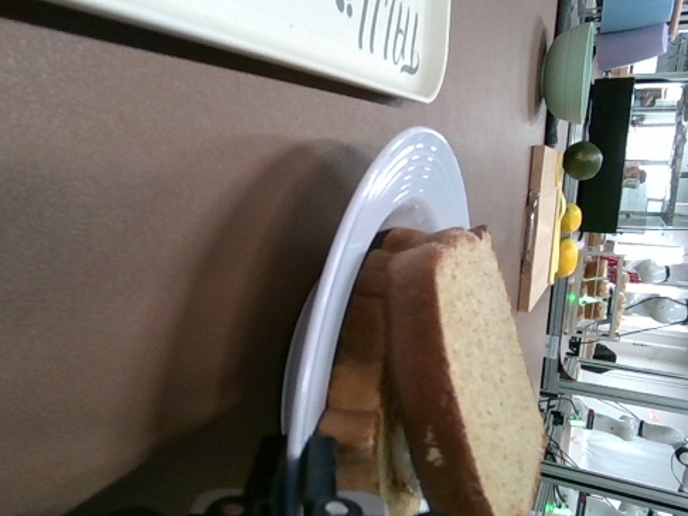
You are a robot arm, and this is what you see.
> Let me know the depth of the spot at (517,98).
60.6 centimetres
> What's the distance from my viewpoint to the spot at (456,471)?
15.0 centimetres
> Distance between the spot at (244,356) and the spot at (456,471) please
7.6 centimetres
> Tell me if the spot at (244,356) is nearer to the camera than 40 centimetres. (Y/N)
Y
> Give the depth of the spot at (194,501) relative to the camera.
16.3 centimetres
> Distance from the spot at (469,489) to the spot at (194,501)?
8.2 centimetres
